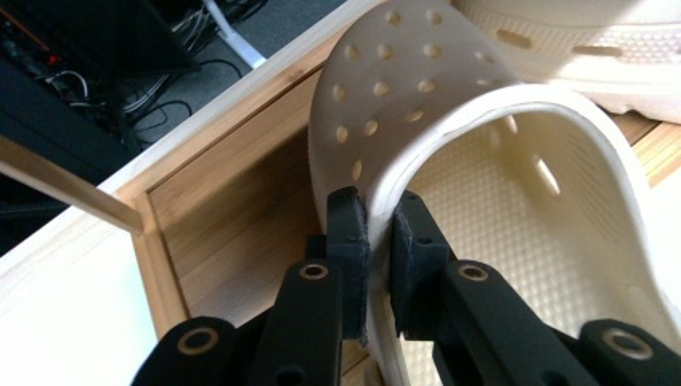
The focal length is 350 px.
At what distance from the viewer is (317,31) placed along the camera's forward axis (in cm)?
30.5

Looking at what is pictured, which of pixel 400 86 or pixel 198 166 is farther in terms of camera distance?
pixel 198 166

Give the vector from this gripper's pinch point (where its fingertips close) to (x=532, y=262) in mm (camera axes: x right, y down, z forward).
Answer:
(68, 21, 26)

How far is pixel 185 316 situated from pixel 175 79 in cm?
170.3

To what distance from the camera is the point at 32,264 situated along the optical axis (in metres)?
0.278

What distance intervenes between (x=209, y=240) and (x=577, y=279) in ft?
0.645

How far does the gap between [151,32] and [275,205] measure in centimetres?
139.9

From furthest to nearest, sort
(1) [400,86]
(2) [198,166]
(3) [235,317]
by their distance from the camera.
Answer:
(2) [198,166] > (3) [235,317] > (1) [400,86]

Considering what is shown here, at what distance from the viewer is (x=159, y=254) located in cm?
22.7

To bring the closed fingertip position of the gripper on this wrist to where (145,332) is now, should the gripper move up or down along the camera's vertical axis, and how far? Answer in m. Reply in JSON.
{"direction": "down", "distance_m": 0.078}

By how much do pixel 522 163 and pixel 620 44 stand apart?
0.074 m

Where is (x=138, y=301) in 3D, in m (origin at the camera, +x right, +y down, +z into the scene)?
(-0.131, 0.070, 0.225)

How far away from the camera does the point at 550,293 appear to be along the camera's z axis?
0.428ft

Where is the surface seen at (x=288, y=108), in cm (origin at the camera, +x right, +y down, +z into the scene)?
(-3.9, -6.2, 25.8)

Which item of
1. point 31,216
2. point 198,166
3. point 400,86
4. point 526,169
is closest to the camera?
point 400,86

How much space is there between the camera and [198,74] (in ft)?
5.252

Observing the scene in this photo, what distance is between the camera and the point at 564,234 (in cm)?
13.4

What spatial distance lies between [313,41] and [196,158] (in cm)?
13.8

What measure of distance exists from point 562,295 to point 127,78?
183.5 centimetres

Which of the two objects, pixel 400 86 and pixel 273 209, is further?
pixel 273 209

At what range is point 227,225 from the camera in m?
0.225

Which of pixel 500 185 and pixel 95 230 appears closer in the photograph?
pixel 500 185

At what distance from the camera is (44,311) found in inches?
9.78

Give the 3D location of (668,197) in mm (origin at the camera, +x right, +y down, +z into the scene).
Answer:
(152, 2, 160)

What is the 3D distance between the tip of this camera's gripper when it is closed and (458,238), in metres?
0.070

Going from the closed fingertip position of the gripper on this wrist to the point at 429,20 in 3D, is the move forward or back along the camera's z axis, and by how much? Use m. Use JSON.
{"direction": "forward", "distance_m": 0.023}

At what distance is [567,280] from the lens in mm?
128
